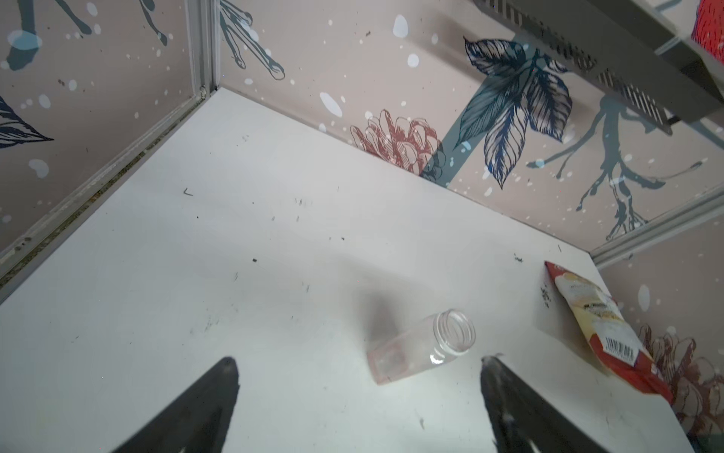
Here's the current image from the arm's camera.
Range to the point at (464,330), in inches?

9.9 inches

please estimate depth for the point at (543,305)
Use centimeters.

56.8 centimeters

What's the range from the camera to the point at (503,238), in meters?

0.652 meters

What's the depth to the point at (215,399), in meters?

0.077 meters

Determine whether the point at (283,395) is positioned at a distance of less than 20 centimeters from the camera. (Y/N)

N

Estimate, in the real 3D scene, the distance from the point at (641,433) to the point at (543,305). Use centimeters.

24.4 centimeters

